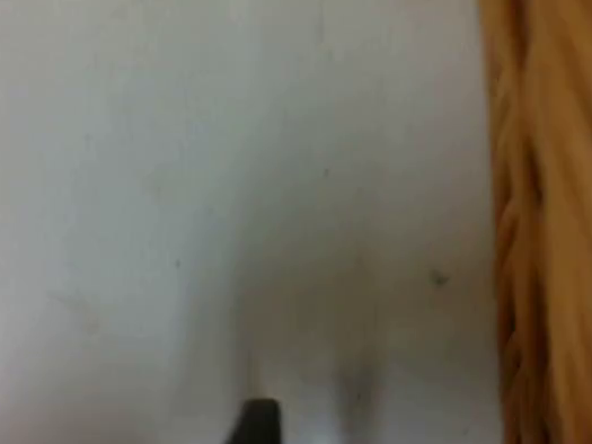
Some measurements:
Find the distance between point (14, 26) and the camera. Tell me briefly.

From the viewpoint of this photo, point (14, 26) is 10.5 centimetres away.

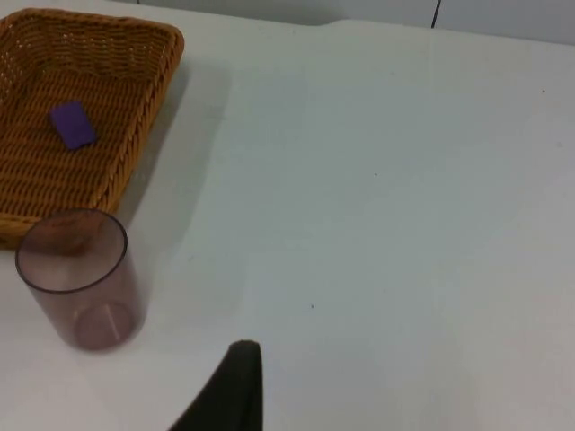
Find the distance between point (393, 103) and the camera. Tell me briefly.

From the viewpoint of this photo, point (393, 103) is 62.2 centimetres away.

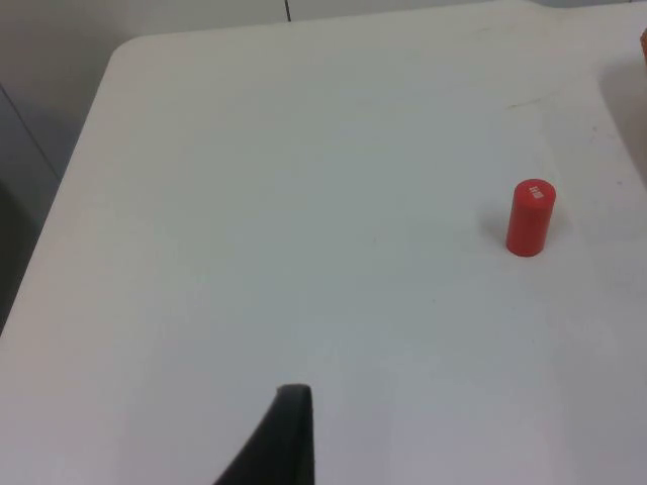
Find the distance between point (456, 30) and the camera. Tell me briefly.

From the viewpoint of this photo, point (456, 30) is 69.3 centimetres away.

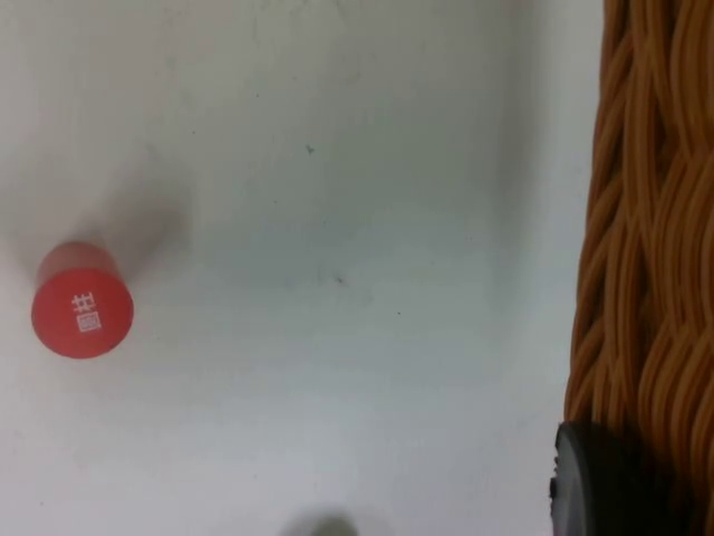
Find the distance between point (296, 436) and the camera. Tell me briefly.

From the viewpoint of this photo, point (296, 436) is 31.1 centimetres away.

